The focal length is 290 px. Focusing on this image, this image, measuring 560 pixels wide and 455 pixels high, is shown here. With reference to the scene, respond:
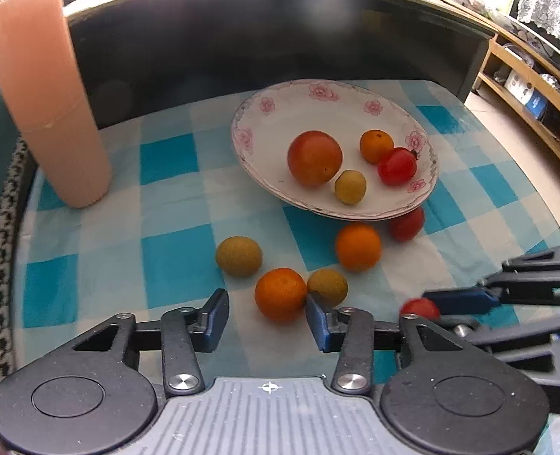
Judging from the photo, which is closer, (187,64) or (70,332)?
(70,332)

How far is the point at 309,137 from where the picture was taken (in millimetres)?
204

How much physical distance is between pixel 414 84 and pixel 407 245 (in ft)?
0.92

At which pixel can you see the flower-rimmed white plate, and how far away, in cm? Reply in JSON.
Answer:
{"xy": [270, 126], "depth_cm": 26.1}

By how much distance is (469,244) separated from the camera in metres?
0.22

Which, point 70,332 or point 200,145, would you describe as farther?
point 200,145

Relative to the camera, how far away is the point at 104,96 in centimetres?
23.7

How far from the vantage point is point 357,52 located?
0.29m

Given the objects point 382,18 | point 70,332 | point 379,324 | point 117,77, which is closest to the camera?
point 379,324

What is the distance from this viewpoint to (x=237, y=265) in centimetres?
17.8

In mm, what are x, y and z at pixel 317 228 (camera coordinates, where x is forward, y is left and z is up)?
(217, -28, -1)

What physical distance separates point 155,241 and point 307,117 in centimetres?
18.9

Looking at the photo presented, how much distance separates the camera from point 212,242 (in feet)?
0.67

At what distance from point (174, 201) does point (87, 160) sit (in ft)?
0.27

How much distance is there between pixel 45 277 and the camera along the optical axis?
168 mm

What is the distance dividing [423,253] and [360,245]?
0.07 m

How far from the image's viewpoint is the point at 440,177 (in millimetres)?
260

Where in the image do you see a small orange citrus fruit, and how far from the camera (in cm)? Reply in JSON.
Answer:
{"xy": [280, 293], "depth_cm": 14.7}

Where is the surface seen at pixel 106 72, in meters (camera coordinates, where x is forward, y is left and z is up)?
(0.215, 0.171, 0.156)
